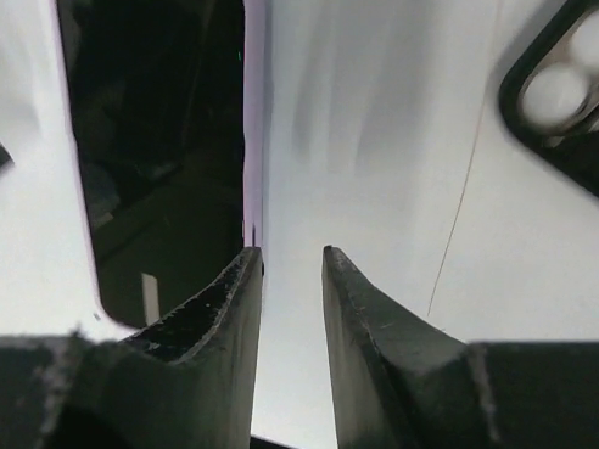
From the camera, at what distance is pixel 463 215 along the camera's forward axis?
6.36 inches

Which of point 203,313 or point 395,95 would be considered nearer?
point 203,313

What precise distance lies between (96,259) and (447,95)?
161 mm

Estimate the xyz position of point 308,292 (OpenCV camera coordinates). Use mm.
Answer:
(3, 27, 193)

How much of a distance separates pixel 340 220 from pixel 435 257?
1.43 inches

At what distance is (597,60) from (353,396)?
4.73 inches

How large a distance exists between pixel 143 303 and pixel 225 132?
9.4 cm

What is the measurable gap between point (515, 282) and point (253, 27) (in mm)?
125

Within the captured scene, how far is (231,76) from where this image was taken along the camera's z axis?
0.155 m

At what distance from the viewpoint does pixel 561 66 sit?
0.438 feet

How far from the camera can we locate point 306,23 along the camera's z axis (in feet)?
0.488

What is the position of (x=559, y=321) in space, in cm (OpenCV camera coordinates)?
(9.1, 3.4, 16.8)

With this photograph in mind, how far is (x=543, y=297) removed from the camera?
16.6cm

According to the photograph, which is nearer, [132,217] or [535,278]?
[535,278]

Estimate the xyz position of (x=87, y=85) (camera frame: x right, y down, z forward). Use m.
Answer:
(-0.079, -0.052, 0.172)

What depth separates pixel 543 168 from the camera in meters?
0.148

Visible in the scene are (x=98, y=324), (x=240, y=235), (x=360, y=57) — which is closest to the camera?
(x=360, y=57)

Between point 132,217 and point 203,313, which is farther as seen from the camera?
point 132,217

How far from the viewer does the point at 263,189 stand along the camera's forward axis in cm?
17.9

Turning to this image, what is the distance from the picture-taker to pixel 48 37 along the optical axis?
0.177 m

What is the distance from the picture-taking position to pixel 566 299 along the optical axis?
164 mm

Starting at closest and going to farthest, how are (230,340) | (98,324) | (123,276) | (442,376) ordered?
(442,376) < (230,340) < (123,276) < (98,324)
